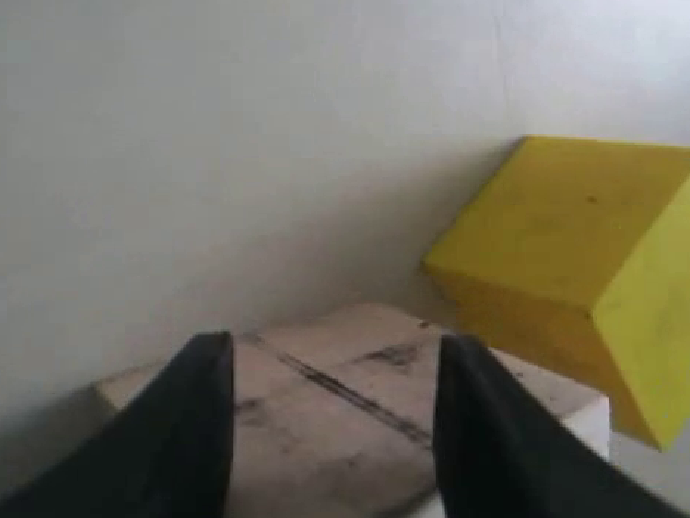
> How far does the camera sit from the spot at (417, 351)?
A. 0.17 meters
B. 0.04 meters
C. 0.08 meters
A
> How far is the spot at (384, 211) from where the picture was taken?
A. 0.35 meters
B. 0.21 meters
B
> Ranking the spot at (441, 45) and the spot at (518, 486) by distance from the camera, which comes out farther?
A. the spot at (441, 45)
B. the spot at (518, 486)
A
